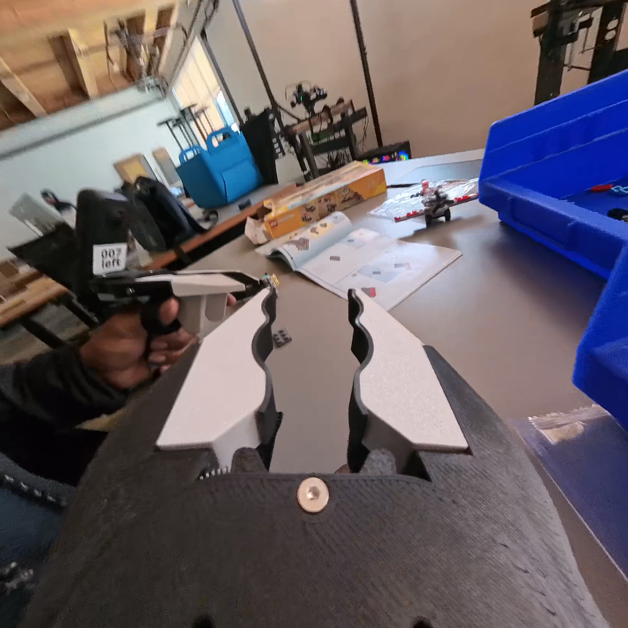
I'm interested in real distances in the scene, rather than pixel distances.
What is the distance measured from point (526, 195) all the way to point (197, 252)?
112.6cm

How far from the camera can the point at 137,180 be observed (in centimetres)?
91.9

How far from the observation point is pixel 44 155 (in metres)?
4.867

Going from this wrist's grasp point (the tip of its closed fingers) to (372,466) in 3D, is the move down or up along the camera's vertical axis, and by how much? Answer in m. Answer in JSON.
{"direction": "down", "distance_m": 0.048}

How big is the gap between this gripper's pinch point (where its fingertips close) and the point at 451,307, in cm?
15.3

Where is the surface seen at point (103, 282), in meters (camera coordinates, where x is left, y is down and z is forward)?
(0.200, -0.030, 0.250)

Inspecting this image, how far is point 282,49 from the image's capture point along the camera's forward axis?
3.282 meters

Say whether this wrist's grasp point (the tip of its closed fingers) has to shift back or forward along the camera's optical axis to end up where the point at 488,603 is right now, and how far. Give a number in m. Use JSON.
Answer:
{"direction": "back", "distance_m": 0.114}

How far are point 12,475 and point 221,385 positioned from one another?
258mm

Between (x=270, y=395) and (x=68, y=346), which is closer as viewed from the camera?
(x=270, y=395)

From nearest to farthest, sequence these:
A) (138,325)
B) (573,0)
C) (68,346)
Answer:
(138,325) < (68,346) < (573,0)

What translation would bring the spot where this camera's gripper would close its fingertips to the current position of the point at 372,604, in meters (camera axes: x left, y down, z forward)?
(-0.010, 0.057, -0.114)

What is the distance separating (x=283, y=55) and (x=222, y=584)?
4679mm

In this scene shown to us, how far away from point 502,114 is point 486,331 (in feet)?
9.403

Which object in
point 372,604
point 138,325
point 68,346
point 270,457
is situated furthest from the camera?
point 68,346

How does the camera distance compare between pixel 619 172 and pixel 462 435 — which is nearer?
pixel 462 435

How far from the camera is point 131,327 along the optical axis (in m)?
0.259

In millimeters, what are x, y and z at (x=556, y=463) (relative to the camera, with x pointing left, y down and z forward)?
(-122, 75, 132)

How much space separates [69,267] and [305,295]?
149.9 centimetres

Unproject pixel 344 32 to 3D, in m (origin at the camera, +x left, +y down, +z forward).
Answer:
(-0.303, -2.817, 2.641)

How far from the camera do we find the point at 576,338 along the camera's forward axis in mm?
176

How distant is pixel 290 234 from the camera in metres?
0.558

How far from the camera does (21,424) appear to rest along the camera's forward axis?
0.265 metres

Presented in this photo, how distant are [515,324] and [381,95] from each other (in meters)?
3.467

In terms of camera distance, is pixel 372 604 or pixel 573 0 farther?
pixel 573 0

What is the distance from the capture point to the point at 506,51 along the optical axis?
1.898 metres

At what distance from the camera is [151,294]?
24.6 centimetres
